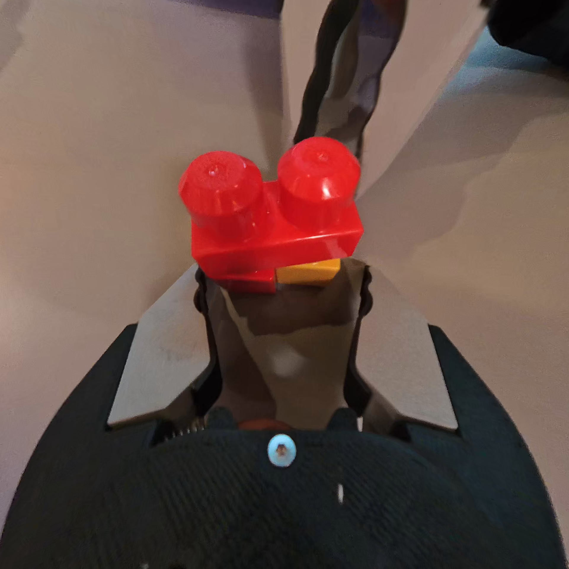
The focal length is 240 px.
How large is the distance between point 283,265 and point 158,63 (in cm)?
21.4

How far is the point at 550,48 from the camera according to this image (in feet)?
0.544

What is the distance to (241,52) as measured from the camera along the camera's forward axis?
0.631ft

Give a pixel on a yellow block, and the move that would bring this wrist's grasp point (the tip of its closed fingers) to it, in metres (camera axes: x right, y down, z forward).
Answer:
(308, 271), offset (0.012, 0.008, -0.037)

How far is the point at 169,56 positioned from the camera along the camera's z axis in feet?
0.628

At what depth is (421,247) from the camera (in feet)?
0.509

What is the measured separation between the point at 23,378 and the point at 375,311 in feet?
0.644

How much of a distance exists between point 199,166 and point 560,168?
9.54 inches

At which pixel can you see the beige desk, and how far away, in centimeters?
[108, 123], 17.7 centimeters

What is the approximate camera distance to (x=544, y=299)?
147 mm

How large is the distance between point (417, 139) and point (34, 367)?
0.947ft

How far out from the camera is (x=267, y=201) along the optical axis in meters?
0.090

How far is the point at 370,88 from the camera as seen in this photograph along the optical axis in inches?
7.22

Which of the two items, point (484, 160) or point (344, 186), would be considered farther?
point (484, 160)

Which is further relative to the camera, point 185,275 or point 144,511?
point 185,275

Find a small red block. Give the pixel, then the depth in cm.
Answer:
(252, 281), 11.2 cm

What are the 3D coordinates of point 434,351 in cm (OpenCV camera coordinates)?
(4.8, 2.2, 7.7)

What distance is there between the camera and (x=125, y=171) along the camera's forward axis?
6.63 inches

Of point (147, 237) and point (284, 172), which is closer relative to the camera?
point (284, 172)

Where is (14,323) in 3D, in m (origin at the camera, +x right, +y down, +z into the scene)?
(-0.164, 0.023, 0.145)
